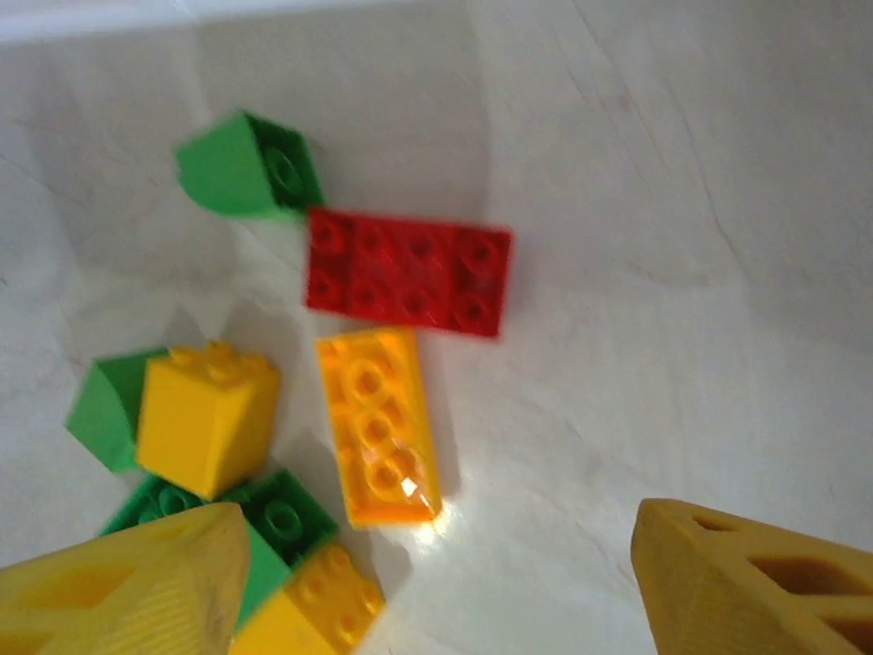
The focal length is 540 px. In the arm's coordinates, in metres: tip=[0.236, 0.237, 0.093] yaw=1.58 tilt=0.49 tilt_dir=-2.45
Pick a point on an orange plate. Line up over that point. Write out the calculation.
Orange plate: pixel (375, 423)
Where the gripper would land: (519, 418)
Error right in the picture ≈ -0.046 m
Error up in the picture ≈ -0.004 m
Picture right, in the arm's axes = (cos(yaw), sin(yaw)) = (cos(1.58), sin(1.58)) = (-0.009, 1.000)
Picture up, in the arm's axes = (-sin(yaw), cos(yaw)) = (-1.000, -0.009)
Move = error right * picture right + error up * picture up = -0.046 * (-0.009, 1.000) + (-0.004) * (-1.000, -0.009) = (0.004, -0.046) m
Target = tip + move = (0.236, 0.237) + (0.004, -0.046) = (0.240, 0.191) m
Distance to move = sqrt(0.004^2 + (-0.046)^2) = 0.046 m
Lined up to begin with (within 0.02 m)? 0.046 >= 0.02, so no
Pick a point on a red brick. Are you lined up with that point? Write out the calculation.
Red brick: pixel (409, 270)
Where the gripper would land: (519, 418)
Error right in the picture ≈ -0.028 m
Error up in the picture ≈ 0.046 m
Picture right, in the arm's axes = (cos(yaw), sin(yaw)) = (cos(1.58), sin(1.58)) = (-0.009, 1.000)
Picture up, in the arm's axes = (-sin(yaw), cos(yaw)) = (-1.000, -0.009)
Move = error right * picture right + error up * picture up = -0.028 * (-0.009, 1.000) + 0.046 * (-1.000, -0.009) = (-0.046, -0.028) m
Target = tip + move = (0.236, 0.237) + (-0.046, -0.028) = (0.190, 0.209) m
Distance to move = sqrt((-0.046)^2 + (-0.028)^2) = 0.054 m
Lined up (within 0.02 m)? 0.054 >= 0.02, so no
